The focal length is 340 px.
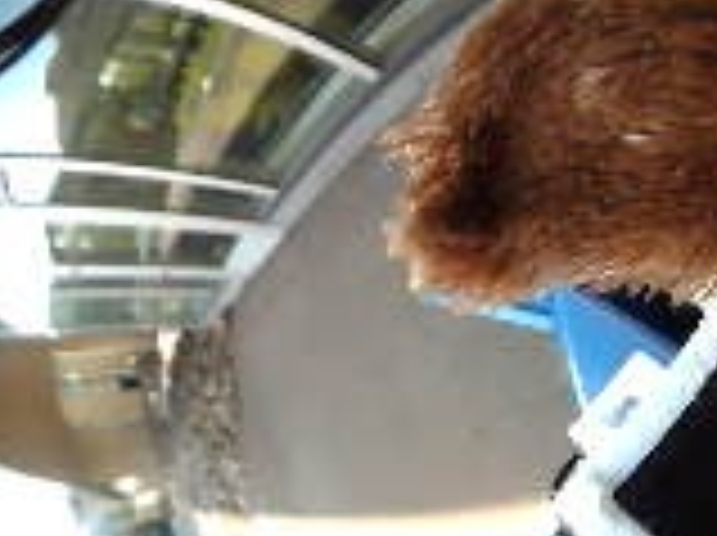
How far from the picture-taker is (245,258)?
3.108 m

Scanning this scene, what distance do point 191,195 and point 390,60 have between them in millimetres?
1655

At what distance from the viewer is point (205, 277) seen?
10.854 ft

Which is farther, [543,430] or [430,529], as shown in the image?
[430,529]

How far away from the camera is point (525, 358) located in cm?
111.7

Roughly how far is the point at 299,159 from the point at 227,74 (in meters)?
0.672

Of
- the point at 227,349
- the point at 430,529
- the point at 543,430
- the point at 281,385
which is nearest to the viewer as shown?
the point at 543,430

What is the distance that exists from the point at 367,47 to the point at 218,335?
11.871 ft

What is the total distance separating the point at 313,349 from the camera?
237.2 cm

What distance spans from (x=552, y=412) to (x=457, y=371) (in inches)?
17.70

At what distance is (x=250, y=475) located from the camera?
3728 mm

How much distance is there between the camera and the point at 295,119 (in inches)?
77.34

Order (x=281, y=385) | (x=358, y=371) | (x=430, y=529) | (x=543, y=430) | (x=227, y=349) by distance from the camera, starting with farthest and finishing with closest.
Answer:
(x=227, y=349) > (x=281, y=385) > (x=358, y=371) > (x=430, y=529) > (x=543, y=430)

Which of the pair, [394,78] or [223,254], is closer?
[394,78]

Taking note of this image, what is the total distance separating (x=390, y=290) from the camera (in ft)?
5.741

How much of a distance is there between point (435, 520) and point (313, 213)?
2023mm

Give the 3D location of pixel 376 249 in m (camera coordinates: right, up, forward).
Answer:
(0.090, 0.095, 1.856)

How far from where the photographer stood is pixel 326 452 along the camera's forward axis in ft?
7.368

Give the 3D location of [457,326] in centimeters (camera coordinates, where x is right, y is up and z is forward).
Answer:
(40.2, -24.3, 138.4)

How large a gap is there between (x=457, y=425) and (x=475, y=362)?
311 millimetres

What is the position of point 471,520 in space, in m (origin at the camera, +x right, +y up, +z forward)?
(0.420, -1.138, 1.246)

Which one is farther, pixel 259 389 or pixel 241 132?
pixel 259 389

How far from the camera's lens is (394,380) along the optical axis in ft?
5.541
